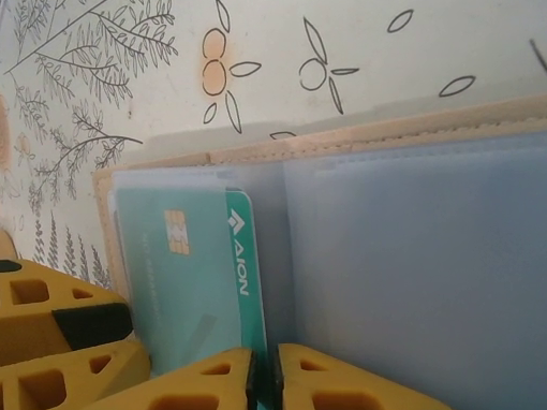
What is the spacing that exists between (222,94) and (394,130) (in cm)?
4.8

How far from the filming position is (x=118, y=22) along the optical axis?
0.14 m

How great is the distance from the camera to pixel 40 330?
12.1 cm

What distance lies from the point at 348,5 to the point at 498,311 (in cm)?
6.0

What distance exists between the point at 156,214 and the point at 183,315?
1.10 inches

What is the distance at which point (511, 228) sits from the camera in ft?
0.21

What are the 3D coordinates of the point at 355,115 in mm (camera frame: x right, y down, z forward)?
(16, -17, 83)

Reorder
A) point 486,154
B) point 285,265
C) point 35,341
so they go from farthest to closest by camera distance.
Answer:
point 35,341 > point 285,265 > point 486,154

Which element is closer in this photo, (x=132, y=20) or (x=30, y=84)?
(x=132, y=20)

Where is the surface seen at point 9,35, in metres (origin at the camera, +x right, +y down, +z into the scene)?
(-0.132, -0.084, 0.207)

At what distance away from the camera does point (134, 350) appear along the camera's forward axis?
4.58 inches

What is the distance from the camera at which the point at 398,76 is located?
7.6 cm

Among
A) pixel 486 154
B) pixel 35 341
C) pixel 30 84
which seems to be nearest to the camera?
pixel 486 154

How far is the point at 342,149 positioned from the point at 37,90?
0.551 feet

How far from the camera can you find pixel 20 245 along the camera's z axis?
9.55 inches

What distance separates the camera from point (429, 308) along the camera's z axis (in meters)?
0.07

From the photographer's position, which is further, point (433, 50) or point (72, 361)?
point (72, 361)

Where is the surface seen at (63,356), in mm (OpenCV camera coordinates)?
(-54, 39, 107)

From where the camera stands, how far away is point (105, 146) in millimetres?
154

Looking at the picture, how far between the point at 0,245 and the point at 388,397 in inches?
10.03

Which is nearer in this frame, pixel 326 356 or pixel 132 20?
pixel 326 356

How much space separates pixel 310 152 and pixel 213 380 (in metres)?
0.05

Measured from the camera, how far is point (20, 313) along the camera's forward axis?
0.12 m
